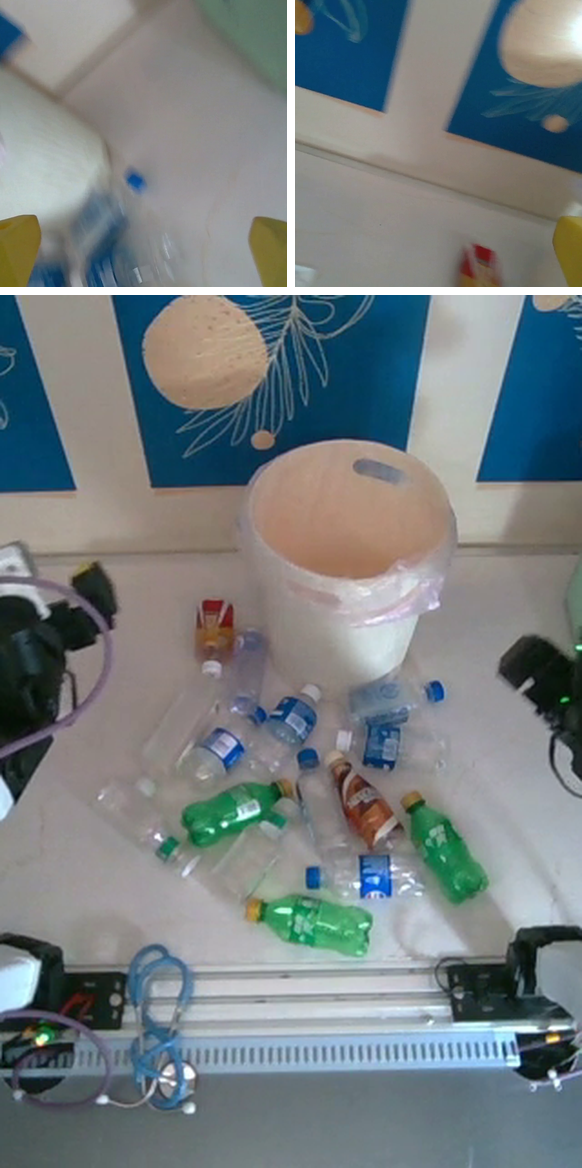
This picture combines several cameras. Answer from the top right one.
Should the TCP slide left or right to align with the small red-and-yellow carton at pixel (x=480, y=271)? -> right
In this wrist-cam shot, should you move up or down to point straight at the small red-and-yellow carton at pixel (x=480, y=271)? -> down
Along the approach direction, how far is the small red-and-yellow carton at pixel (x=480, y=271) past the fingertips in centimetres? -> around 19.1 cm
